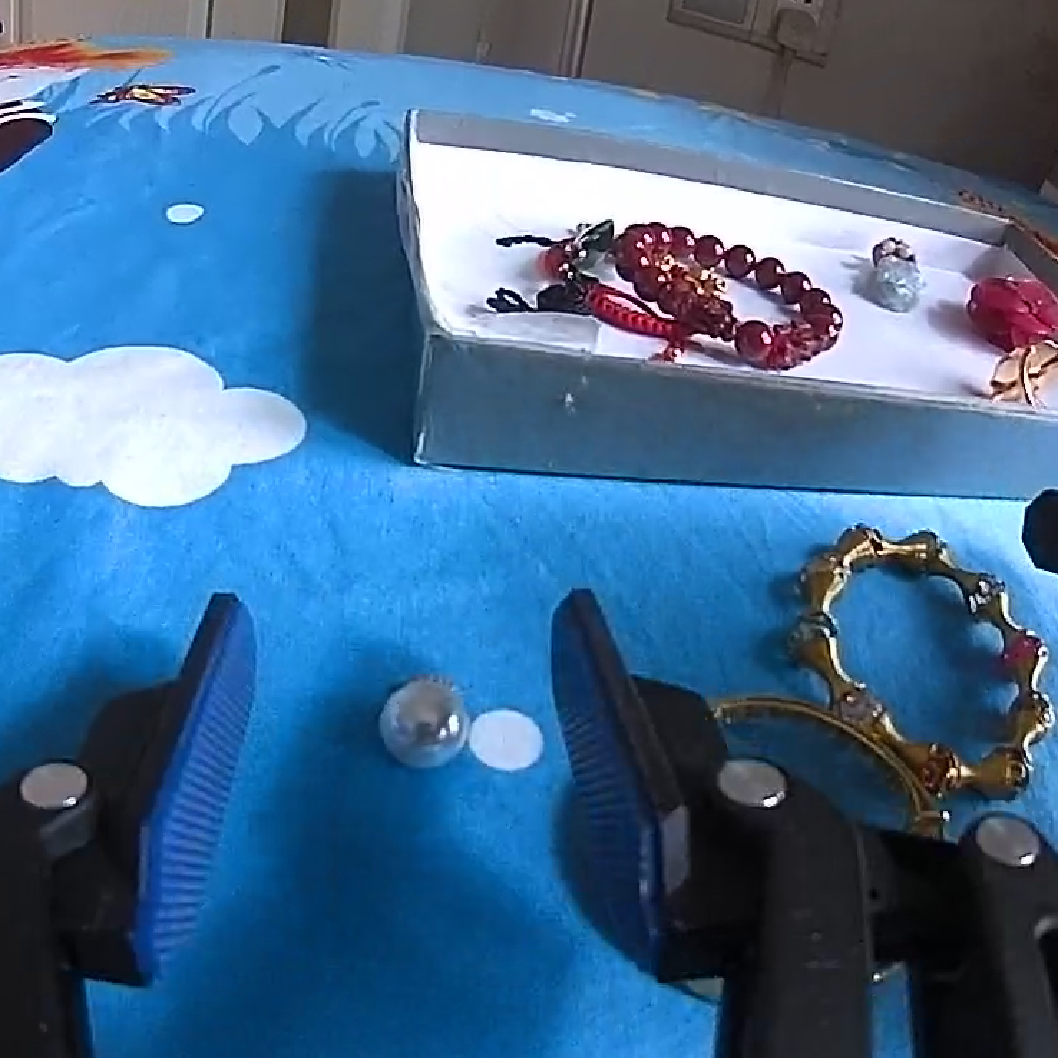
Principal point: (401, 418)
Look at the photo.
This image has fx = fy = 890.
Where would the round pearl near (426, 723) be in the camera's coordinate system (x right, y down, z forward)? Give x, y, z in mm. 3, 50, 132
